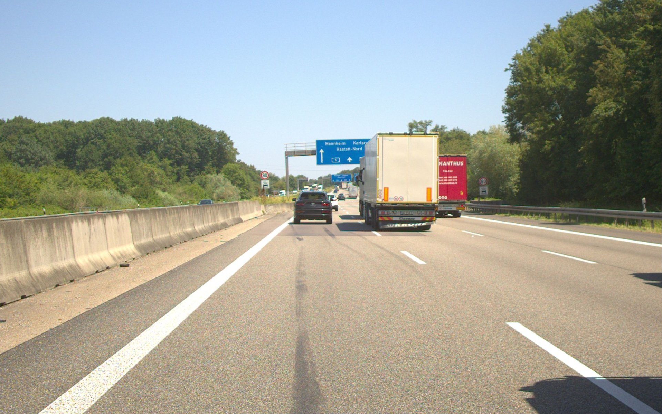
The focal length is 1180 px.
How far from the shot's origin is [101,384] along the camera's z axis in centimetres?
942

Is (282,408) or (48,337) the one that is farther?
(48,337)

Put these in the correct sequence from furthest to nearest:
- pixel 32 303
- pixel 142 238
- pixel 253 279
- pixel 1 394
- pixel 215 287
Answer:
1. pixel 142 238
2. pixel 253 279
3. pixel 215 287
4. pixel 32 303
5. pixel 1 394

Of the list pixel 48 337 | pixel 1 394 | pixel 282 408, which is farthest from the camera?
pixel 48 337

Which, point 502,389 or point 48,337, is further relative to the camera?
point 48,337

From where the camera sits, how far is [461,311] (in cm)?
1537

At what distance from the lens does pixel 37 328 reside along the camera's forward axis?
13415 millimetres

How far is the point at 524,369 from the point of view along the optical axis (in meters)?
10.4

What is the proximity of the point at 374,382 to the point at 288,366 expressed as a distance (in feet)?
3.81

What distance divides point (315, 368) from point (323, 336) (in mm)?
2420

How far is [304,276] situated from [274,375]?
37.8 ft

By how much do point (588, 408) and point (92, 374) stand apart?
412 cm

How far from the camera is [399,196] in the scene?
47.2 meters

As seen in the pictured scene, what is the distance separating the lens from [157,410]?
837 cm

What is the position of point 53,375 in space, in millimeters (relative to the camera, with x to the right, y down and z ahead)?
(-2296, 1385, 9785)

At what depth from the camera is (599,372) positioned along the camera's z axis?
401 inches

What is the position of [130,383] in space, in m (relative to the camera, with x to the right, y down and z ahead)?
(-1.61, 1.41, 9.49)

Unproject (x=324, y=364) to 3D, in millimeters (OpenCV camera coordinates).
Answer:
(-56, 1398, 10622)

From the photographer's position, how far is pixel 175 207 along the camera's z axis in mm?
35795

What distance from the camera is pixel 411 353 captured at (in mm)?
11338

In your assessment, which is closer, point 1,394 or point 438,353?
point 1,394

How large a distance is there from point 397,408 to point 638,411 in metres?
1.69

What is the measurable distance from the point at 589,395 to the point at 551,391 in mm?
305
